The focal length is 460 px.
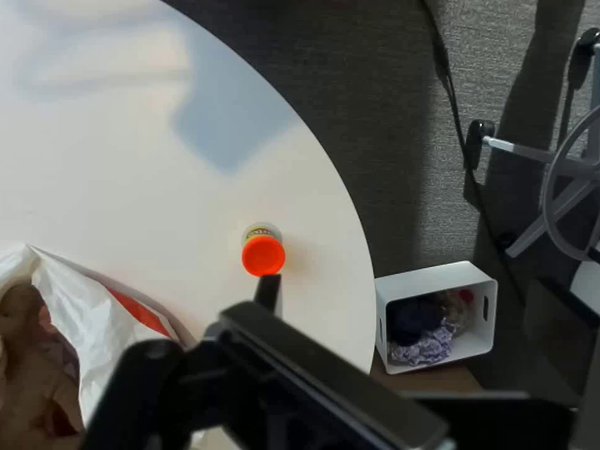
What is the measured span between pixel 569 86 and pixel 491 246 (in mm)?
584

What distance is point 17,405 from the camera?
48.9cm

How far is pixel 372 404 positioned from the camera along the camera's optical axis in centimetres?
8.0

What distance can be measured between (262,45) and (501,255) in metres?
1.107

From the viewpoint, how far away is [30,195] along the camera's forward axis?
522 mm

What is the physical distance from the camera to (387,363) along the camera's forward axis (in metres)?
1.570

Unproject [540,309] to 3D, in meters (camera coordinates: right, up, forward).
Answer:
(0.080, -0.028, 0.149)

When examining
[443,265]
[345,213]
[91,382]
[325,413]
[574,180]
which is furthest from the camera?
[443,265]

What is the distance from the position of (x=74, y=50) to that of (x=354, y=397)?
19.86 inches

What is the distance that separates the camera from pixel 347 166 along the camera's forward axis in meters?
1.439

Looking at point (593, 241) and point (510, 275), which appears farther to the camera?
point (510, 275)

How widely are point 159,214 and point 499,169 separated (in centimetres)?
129.6

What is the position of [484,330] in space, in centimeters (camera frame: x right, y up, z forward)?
(66.4, -38.2, 162.4)

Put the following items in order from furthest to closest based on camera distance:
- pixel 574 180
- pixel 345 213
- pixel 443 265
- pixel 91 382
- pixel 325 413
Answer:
pixel 443 265
pixel 574 180
pixel 345 213
pixel 91 382
pixel 325 413

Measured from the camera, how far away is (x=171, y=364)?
0.099 m

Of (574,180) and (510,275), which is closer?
(574,180)

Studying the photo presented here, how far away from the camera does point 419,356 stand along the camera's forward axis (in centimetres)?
158.4

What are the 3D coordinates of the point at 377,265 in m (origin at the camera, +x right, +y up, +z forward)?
(0.272, -0.143, 1.585)

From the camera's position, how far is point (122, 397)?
0.087 metres

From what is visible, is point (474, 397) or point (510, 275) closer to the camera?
point (474, 397)

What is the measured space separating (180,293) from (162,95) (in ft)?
0.808

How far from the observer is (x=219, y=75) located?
0.508 meters

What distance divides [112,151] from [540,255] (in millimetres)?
1606
